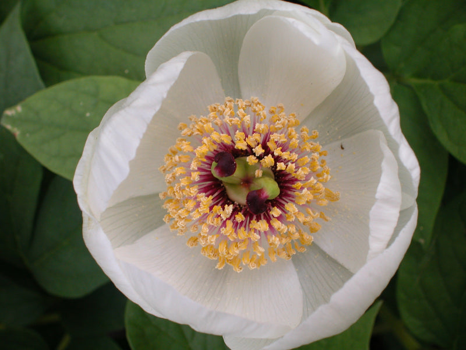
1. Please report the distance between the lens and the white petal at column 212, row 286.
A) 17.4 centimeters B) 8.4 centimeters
A)
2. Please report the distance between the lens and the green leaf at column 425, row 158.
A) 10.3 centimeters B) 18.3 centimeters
B)
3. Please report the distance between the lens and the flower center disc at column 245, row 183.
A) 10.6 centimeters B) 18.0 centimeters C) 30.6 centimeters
B)
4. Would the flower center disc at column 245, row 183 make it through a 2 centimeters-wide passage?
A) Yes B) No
B)
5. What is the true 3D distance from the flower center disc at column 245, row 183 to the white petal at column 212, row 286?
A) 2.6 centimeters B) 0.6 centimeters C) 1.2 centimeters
A)
